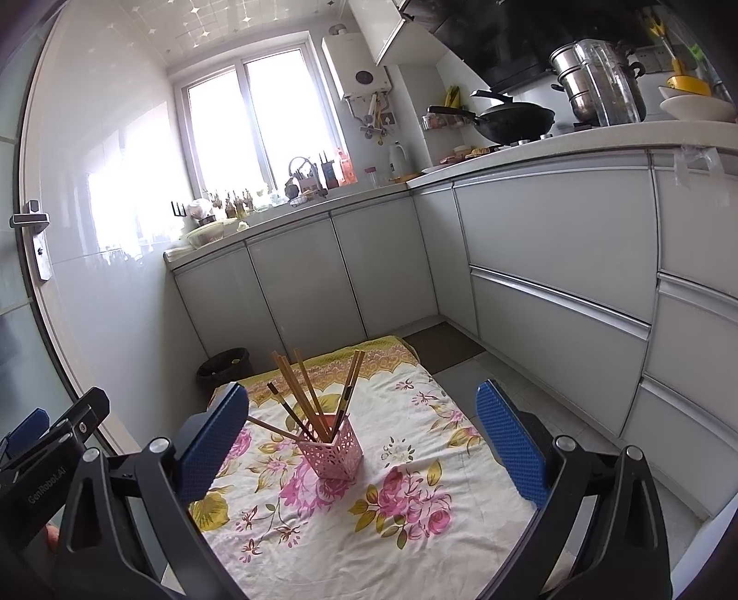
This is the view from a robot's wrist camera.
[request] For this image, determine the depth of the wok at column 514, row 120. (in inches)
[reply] 27.7 in
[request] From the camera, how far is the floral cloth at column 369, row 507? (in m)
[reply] 0.354 m
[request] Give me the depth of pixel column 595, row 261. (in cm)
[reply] 45.1 cm
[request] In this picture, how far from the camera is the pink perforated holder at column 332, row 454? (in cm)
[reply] 39.6 cm
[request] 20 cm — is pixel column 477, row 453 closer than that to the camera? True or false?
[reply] false
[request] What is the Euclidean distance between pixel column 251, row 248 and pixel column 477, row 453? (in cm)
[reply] 116.0 cm
